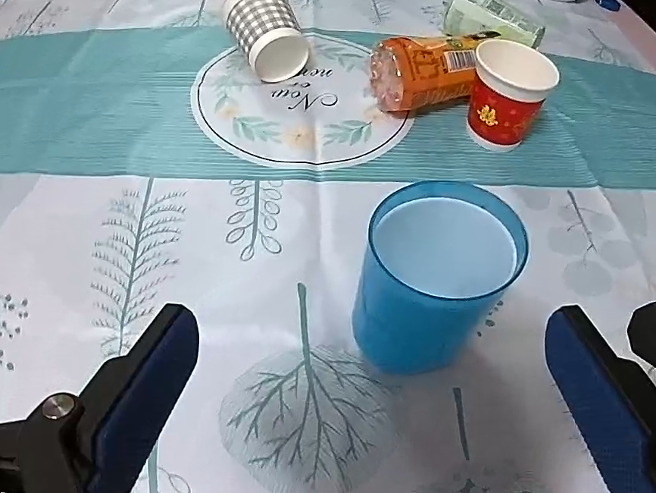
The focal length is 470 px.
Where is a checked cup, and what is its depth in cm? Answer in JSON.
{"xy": [265, 31], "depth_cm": 37.6}
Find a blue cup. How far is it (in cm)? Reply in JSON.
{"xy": [439, 277], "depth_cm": 18.6}
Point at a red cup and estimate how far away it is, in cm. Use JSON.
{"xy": [510, 95], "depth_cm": 33.9}
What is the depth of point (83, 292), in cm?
24.6
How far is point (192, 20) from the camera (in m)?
0.474
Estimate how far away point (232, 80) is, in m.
0.403
